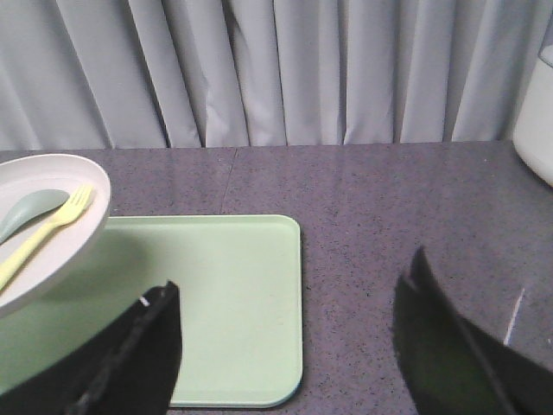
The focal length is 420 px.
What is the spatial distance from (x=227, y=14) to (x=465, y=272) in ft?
1.668

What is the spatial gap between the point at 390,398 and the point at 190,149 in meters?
0.552

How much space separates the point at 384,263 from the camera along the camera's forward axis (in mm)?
506

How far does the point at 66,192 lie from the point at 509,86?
0.675 metres

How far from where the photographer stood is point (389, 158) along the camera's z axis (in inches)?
28.35

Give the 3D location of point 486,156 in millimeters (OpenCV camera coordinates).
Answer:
(352, -68, 709)

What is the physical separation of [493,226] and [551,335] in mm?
174

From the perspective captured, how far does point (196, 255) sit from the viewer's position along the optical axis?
0.522 m

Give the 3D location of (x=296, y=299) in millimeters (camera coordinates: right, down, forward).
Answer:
(25, 109, 456)

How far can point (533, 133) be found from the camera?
613 mm

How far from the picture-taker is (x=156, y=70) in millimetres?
706

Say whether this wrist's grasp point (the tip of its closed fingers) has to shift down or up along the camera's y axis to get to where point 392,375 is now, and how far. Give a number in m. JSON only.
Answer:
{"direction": "down", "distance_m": 0.128}

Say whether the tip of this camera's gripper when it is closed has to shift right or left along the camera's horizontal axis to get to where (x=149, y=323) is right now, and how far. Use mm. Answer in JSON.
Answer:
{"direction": "left", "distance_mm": 30}

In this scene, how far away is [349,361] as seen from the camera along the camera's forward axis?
15.68 inches

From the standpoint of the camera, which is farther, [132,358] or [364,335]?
[364,335]

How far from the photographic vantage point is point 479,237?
538mm

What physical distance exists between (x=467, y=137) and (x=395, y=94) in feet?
0.505

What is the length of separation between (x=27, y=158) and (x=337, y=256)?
0.372 meters

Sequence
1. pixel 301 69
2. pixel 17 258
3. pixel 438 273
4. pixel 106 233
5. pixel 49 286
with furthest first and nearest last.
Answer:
1. pixel 301 69
2. pixel 106 233
3. pixel 438 273
4. pixel 17 258
5. pixel 49 286

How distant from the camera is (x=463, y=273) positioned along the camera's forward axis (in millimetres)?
487

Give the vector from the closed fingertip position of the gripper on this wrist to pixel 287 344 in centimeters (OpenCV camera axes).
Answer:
(1.0, 11.0, 29.7)

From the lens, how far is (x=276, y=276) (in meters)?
0.489

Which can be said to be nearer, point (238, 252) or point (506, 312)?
point (506, 312)

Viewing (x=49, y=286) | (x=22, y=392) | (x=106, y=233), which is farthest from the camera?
(x=106, y=233)

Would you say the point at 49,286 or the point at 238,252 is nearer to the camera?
the point at 49,286

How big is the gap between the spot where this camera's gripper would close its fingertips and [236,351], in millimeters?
316

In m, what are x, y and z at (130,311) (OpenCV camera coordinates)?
(-0.033, 0.026, 0.097)
